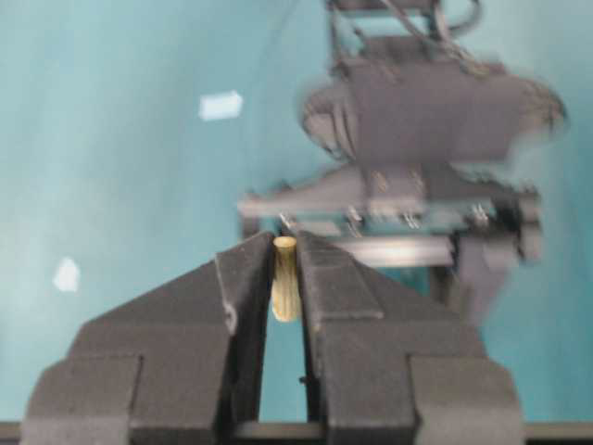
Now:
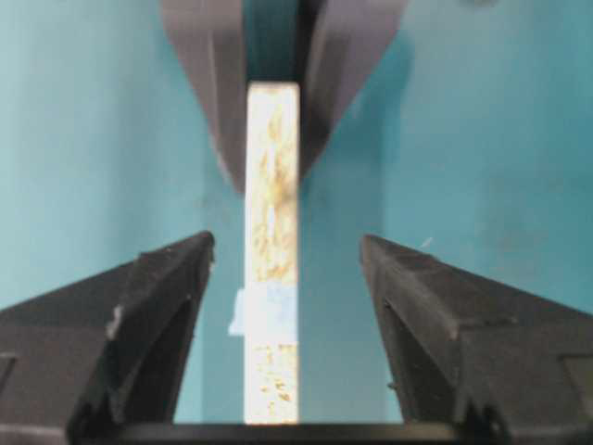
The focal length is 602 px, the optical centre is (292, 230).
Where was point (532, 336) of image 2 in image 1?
on the gripper
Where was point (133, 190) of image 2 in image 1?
[271, 395]
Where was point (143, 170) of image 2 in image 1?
[278, 378]
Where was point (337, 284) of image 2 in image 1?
out of view
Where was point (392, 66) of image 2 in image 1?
hidden
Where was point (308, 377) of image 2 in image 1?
out of view
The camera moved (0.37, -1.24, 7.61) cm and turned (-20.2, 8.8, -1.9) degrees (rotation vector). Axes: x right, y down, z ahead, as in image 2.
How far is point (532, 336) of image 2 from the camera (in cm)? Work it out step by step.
Same point in image 1: it moves with the camera, so can't triangulate
Estimated depth ≈ 8.3 cm
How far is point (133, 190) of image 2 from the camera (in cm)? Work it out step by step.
Same point in image 1: (271, 395)
Lens distortion: small
Corrected for the turn = (271, 395) rotated by (20.2, -8.8, 1.9) degrees = (177, 177)
Parallax in x = 177 − 133 = 44 px
Pixels from centre = 177 − 292 = -115 px
Depth = (focal length × move right − pixels from centre × move ahead) ÷ parallax = (602 × 0.37 − (-115) × 7.61) ÷ 44 = (222.74 − (-875.15)) ÷ 44 = 1097.89 ÷ 44 = 25.0 cm
